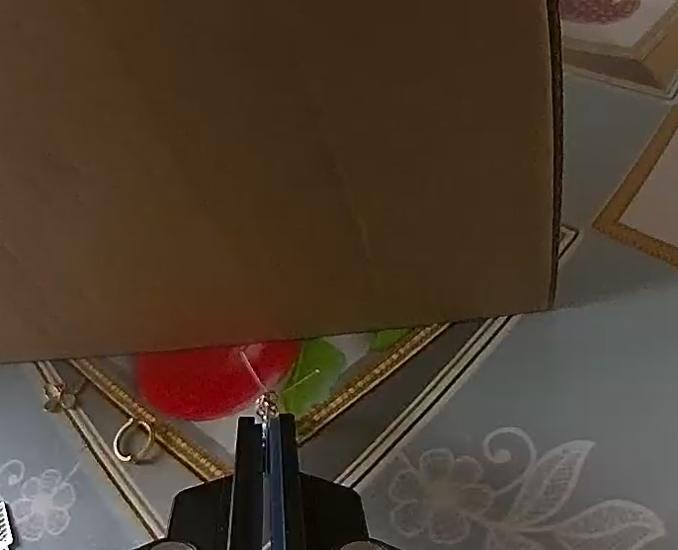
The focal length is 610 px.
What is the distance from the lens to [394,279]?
13.9 cm

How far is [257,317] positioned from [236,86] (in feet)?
0.22

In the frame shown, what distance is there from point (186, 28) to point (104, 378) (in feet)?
0.38

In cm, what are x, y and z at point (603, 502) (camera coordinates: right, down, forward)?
(5.6, 4.7, 11.2)

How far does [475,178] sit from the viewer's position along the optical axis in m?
0.12

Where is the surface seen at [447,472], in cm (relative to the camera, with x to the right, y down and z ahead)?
(2.4, 4.3, 12.7)

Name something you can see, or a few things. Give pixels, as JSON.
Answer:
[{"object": "tiny silver earring", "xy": [269, 407]}]

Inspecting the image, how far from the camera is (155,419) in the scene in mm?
155

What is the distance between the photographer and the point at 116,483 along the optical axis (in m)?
0.14

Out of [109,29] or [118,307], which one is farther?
[118,307]

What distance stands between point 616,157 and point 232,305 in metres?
0.12

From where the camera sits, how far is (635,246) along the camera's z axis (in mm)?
152

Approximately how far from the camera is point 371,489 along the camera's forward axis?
129 millimetres

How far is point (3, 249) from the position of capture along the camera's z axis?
13.3 centimetres

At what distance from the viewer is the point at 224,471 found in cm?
14.0

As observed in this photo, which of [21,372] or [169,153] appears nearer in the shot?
[169,153]

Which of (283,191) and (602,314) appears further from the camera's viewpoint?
(602,314)

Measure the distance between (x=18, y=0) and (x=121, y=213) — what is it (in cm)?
5.3
